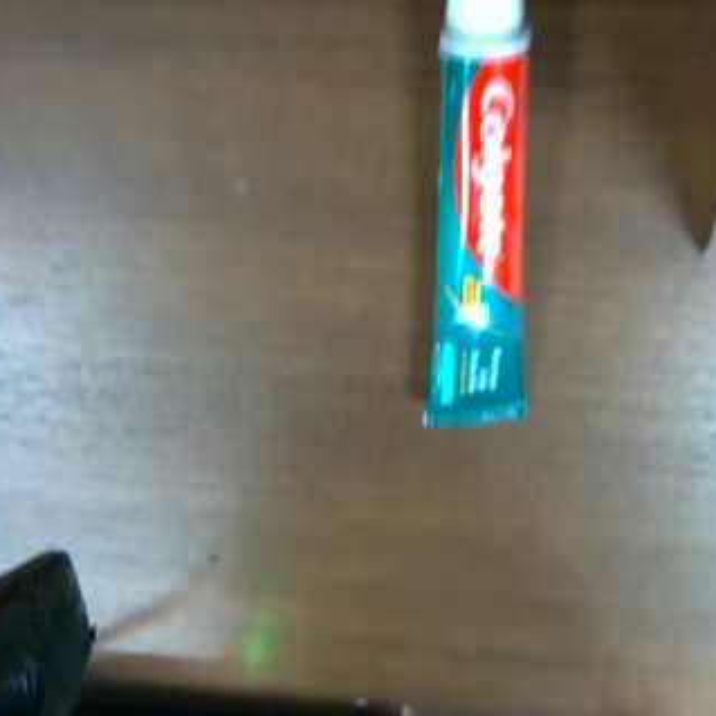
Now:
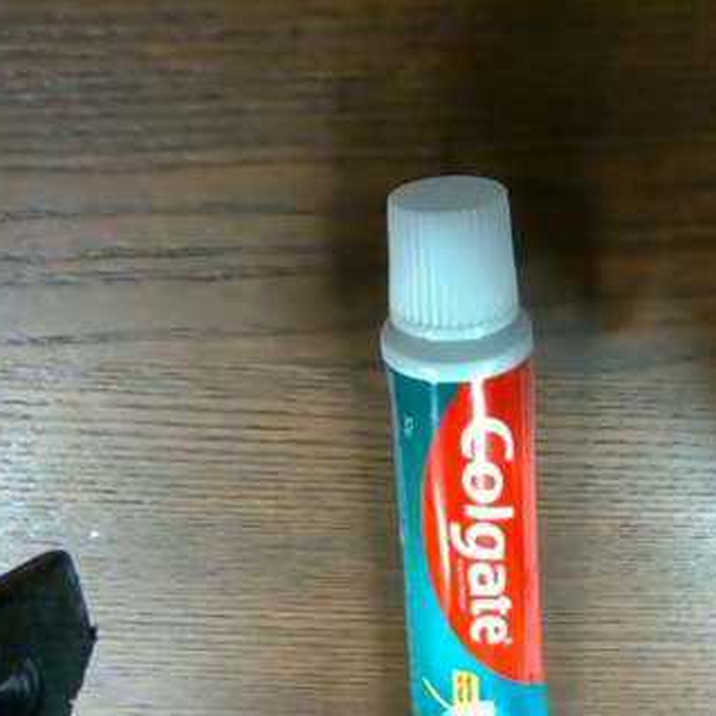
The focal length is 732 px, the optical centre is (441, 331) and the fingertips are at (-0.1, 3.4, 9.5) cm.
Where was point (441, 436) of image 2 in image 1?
[470, 96]
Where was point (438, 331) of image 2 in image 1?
[475, 26]
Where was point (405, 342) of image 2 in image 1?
[454, 33]
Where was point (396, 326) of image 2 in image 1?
[449, 23]
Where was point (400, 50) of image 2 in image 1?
out of view
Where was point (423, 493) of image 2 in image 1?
[456, 135]
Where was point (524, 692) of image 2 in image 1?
[509, 305]
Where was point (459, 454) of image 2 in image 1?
[480, 110]
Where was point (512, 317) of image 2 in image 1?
[519, 24]
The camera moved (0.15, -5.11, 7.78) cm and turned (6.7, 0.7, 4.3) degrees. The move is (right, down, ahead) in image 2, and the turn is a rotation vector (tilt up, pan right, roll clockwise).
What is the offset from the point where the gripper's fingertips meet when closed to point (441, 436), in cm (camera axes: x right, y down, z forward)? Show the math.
In image 1: (470, 96)
Lens distortion: small
Without the rotation = (470, 96) rotated by (-6.7, -0.7, -4.3) degrees = (446, 186)
Disparity in y = 186 - 436 = -250 px
Pixels from centre = 186 - 331 = -145 px
Depth = (focal length * move down - pixels from centre * move ahead) / disparity = (732 * (-5.11) - (-145) * 7.78) / (-250) = (-3740.52 - (-1128.1)) / (-250) = -2612.42 / (-250) = 10.4 cm
Right of the camera = (x - centre x) * depth / focal length = (441 - 441) * 10.4 / 732 = 0.0 cm
Down from the camera = (y - centre y) * depth / focal length = (436 - 331) * 10.4 / 732 = 1.5 cm
From the fingertips = (right, down, depth) - fingertips = (0.0, 1.5, 10.4) - (-0.1, 3.4, 9.5) = (0.1, -1.9, 0.9) cm
Between the fingers? no
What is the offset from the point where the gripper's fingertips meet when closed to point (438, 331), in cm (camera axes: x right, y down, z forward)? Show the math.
In image 1: (475, 26)
Lens distortion: small
Without the rotation = (475, 26) rotated by (-6.7, -0.7, -4.3) degrees = (446, 121)
Disparity in y = 121 - 331 = -210 px
Pixels from centre = 121 - 331 = -210 px
Depth = (focal length * move down - pixels from centre * move ahead) / disparity = (732 * (-5.11) - (-210) * 7.78) / (-210) = (-3740.52 - (-1633.8)) / (-210) = -2106.72 / (-210) = 10.0 cm
Right of the camera = (x - centre x) * depth / focal length = (438 - 441) * 10.0 / 732 = 0.0 cm
Down from the camera = (y - centre y) * depth / focal length = (331 - 331) * 10.0 / 732 = 0.0 cm
From the fingertips = (right, down, depth) - fingertips = (0.0, 0.0, 10.0) - (-0.1, 3.4, 9.5) = (0.1, -3.4, 0.5) cm
Between the fingers? no
